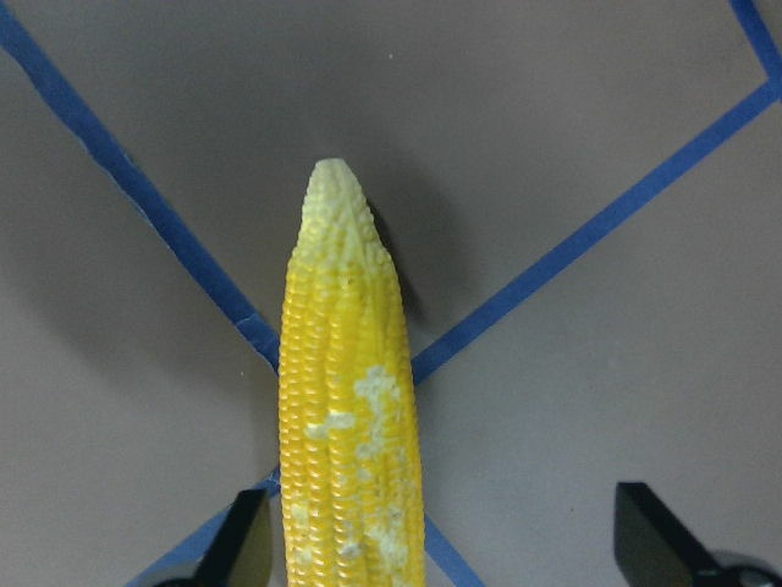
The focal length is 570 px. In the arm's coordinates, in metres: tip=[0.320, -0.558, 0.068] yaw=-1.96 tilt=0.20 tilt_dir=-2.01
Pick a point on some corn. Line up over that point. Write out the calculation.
Corn: at (348, 428)
Where the gripper would land: (413, 456)
Offset right in the picture ≈ -0.023 m
Offset up in the picture ≈ 0.013 m
Picture right, in the arm's axes = (cos(yaw), sin(yaw)) = (cos(-1.96), sin(-1.96)) = (-0.379, -0.925)
Picture up, in the arm's axes = (-sin(yaw), cos(yaw)) = (0.925, -0.379)
Move = offset right × picture right + offset up × picture up = -0.023 × (-0.379, -0.925) + 0.013 × (0.925, -0.379) = (0.021, 0.016) m
Goal = tip + move = (0.320, -0.558) + (0.021, 0.016) = (0.341, -0.542) m
Length of the move = √(0.021² + 0.016²) = 0.026 m
Already lined up (within 0.02 m)? 0.026 ≥ 0.02, so no
